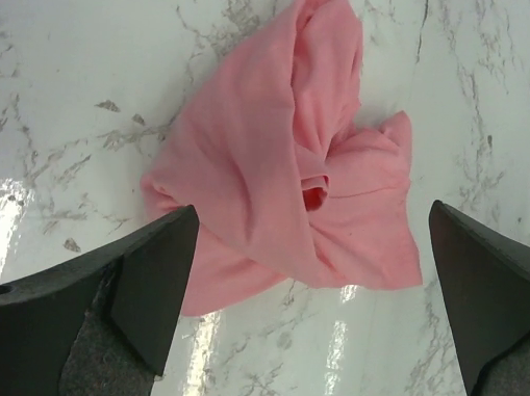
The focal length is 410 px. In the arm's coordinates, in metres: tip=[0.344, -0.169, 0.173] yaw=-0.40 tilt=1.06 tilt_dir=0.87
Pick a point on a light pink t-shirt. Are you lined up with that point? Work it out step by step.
Light pink t-shirt: pixel (280, 176)
Spot straight below the gripper: (234, 214)
Gap right in the image ≈ 0.022 m
Gap up in the image ≈ 0.021 m
Image right, in the arm's axes = (cos(yaw), sin(yaw)) = (cos(-0.40), sin(-0.40)) = (0.921, -0.389)
Image up, in the arm's axes = (-sin(yaw), cos(yaw)) = (0.389, 0.921)
Move = gap right × image right + gap up × image up = 0.022 × (0.921, -0.389) + 0.021 × (0.389, 0.921) = (0.028, 0.011) m
Goal = tip + move = (0.344, -0.169) + (0.028, 0.011) = (0.372, -0.158) m
Distance to move = √(0.028² + 0.011²) = 0.030 m
Lined up (within 0.02 m)? 0.030 ≥ 0.02, so no
